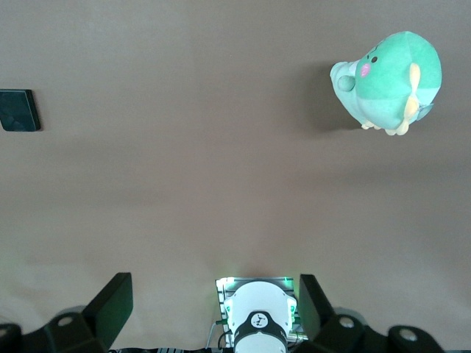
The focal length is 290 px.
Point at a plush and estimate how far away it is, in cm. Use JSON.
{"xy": [388, 88], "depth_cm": 36.6}
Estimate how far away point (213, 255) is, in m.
0.70
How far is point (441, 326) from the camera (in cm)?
75.2
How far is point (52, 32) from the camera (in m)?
0.52
